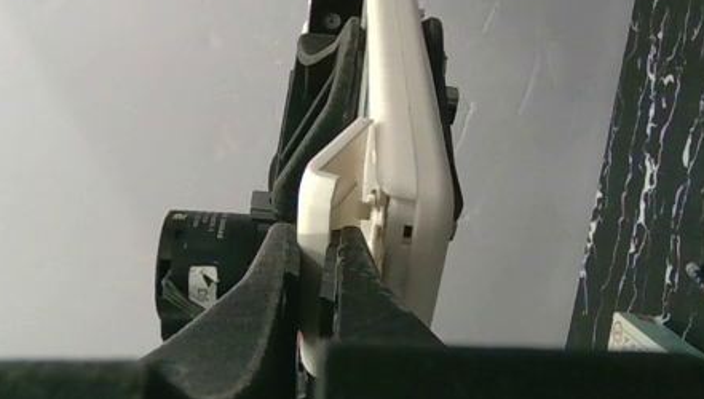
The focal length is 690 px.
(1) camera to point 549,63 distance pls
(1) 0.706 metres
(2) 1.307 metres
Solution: (1)
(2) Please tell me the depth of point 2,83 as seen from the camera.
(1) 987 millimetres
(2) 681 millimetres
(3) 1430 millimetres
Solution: (2)
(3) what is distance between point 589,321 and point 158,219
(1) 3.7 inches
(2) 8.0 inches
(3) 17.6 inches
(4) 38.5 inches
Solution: (3)
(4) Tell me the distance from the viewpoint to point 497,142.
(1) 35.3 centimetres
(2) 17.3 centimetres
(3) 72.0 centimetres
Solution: (3)
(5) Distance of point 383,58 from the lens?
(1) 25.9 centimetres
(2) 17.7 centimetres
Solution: (2)
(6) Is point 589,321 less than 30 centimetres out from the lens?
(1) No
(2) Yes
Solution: (1)
